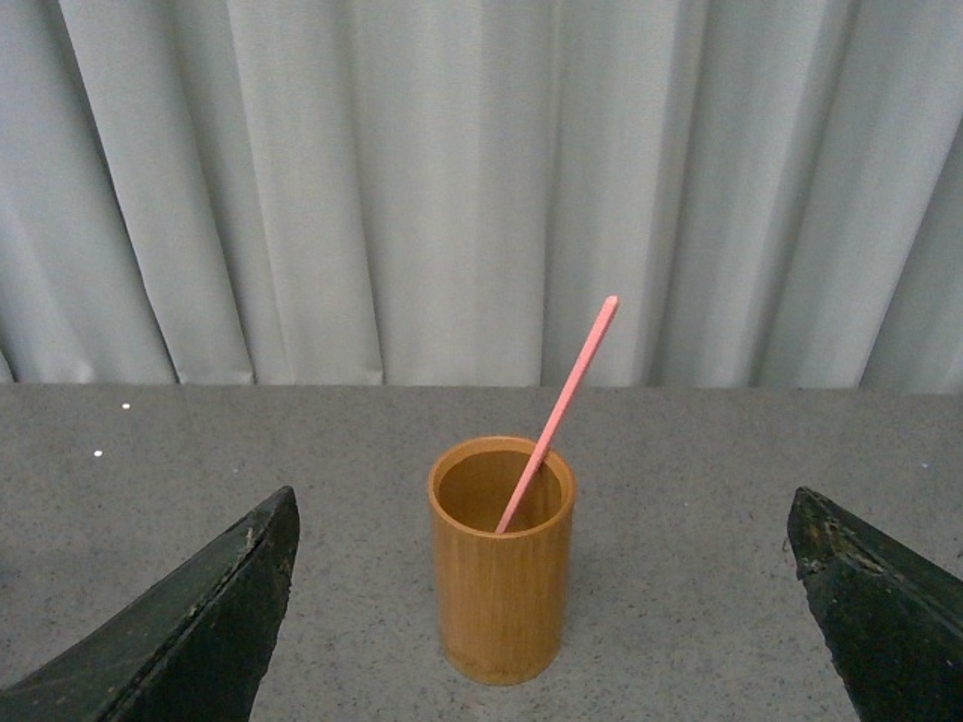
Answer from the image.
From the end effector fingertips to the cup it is 22.6 cm.
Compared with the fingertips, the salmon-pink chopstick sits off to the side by 6.1 cm to the right.
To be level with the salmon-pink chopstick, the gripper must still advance 22.2 cm.
